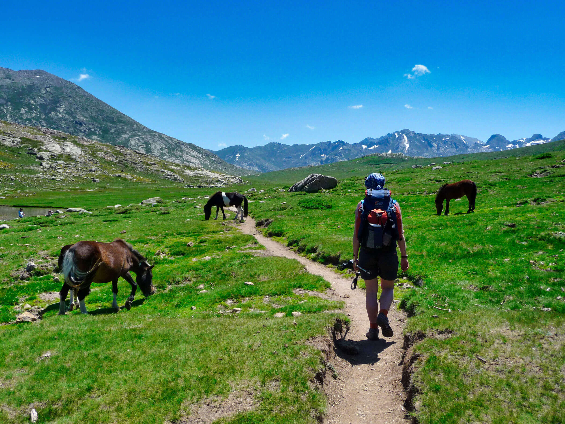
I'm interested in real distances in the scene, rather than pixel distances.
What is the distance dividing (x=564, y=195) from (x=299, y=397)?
116ft

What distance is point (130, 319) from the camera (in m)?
10.4

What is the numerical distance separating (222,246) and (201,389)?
16391mm

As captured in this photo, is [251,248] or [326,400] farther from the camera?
[251,248]

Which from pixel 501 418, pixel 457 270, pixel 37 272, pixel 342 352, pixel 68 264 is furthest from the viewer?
pixel 37 272

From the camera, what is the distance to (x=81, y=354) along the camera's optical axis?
746cm

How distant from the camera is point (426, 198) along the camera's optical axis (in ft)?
120

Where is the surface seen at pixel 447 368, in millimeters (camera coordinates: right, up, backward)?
(3774, -3597, -6379)

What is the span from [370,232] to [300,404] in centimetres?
456

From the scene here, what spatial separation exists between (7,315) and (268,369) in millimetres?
11677

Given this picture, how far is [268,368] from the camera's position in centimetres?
692

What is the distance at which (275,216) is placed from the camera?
34.4 metres

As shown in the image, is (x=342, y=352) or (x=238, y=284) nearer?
(x=342, y=352)

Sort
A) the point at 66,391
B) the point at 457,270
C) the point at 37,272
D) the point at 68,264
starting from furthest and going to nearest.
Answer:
the point at 37,272
the point at 457,270
the point at 68,264
the point at 66,391

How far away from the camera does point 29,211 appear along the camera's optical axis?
61.4 meters

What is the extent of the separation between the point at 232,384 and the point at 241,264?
11.1 metres

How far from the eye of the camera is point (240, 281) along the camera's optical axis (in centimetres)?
1511

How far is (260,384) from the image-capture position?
6492 mm

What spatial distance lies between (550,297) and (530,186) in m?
37.3

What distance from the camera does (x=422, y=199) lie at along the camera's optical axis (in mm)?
36031

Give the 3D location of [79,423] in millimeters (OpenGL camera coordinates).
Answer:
(-3908, -4084, -5363)

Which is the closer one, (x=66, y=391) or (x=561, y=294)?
(x=66, y=391)

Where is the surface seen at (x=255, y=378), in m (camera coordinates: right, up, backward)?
(-0.65, -3.98, -6.65)
